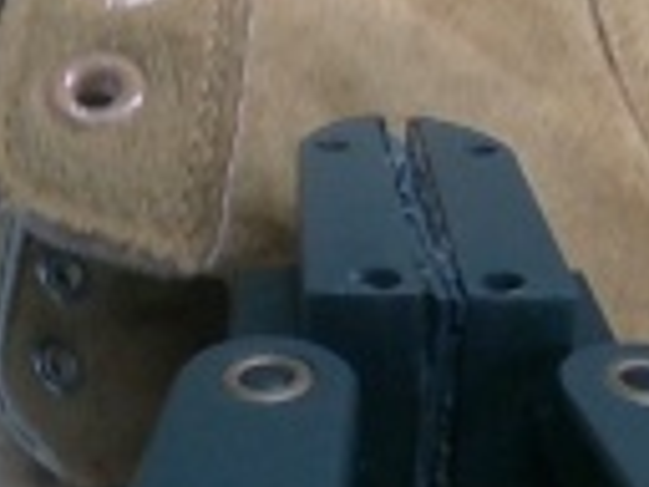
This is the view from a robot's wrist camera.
Is pixel (600, 433) nearer than 100 mm to the camera or not?
=> Yes.
Is pixel (428, 337) nearer than 50 mm to the camera or not?
=> No.
Is pixel (261, 7) nearer than 200 mm to the camera or not?
=> Yes.
Is pixel (98, 190) nearer than 80 mm to the camera or not?
=> No.
Is pixel (27, 63) nearer than 300 mm to the camera or not?
=> Yes.
